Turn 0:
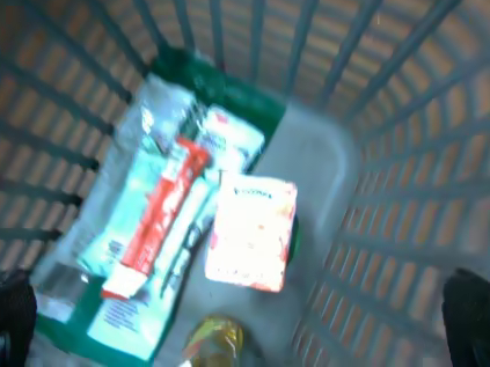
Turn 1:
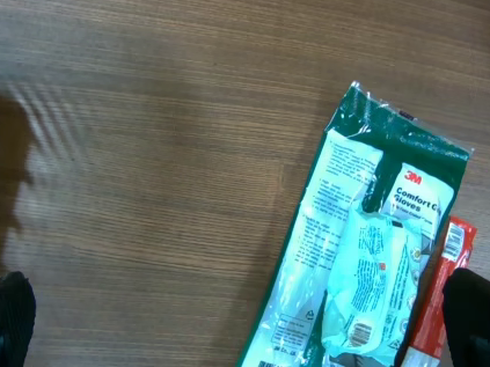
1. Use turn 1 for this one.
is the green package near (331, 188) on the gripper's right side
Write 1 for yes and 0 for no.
1
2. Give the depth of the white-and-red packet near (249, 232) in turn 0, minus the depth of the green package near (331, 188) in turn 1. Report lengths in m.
-0.069 m
